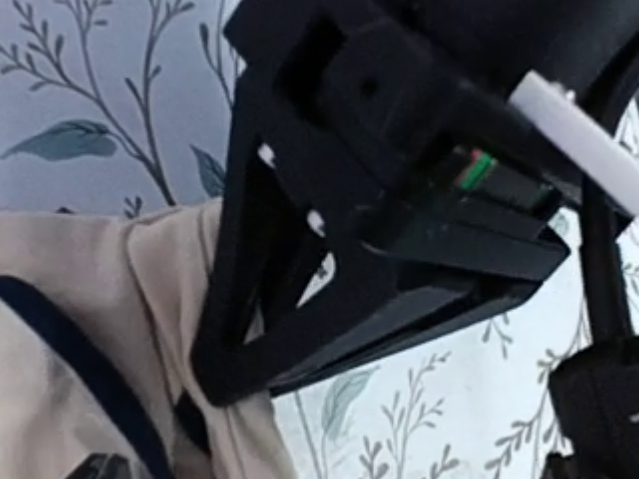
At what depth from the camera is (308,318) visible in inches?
5.19

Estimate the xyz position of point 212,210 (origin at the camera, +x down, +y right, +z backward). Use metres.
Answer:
(-0.008, -0.029, -0.181)

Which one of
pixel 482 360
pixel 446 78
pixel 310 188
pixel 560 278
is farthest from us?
pixel 560 278

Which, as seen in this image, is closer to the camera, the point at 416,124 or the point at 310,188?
the point at 416,124

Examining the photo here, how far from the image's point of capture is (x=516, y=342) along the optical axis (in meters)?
0.23

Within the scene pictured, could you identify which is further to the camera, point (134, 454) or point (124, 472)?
point (134, 454)

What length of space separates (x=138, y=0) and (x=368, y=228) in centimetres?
13.8

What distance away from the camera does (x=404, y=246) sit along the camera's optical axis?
0.338 feet

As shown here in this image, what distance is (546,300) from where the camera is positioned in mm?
242

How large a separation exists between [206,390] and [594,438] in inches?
3.93

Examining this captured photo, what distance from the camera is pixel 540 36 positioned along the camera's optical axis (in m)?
0.11

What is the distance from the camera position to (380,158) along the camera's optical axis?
0.10 metres

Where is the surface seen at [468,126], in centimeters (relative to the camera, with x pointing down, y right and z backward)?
(-1.6, 2.1, -9.3)

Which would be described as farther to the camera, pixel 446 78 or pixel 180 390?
pixel 180 390

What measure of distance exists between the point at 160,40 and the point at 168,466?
12.4 cm

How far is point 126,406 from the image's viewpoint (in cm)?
16.7

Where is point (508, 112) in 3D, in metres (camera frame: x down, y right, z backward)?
(-0.019, 0.028, -0.097)

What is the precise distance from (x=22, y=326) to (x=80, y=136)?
0.182ft

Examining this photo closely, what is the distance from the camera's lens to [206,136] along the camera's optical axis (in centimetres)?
19.8

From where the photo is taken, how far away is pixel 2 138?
170mm

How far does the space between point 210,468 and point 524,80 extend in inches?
5.02

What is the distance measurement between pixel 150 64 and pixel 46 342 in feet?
0.29

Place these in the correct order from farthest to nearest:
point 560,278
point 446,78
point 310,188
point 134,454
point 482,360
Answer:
point 560,278
point 482,360
point 134,454
point 310,188
point 446,78
